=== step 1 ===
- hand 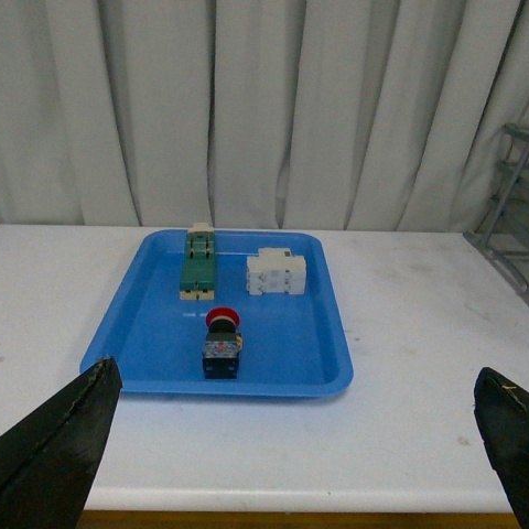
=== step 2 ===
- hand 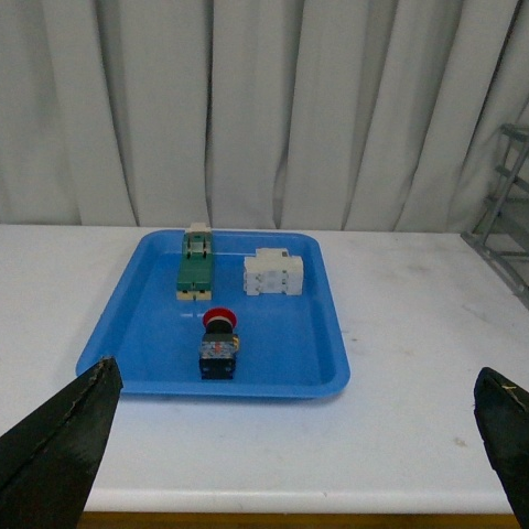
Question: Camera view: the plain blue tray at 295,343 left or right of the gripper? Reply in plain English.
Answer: The answer is right.

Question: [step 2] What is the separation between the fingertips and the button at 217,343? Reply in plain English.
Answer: 14 inches.

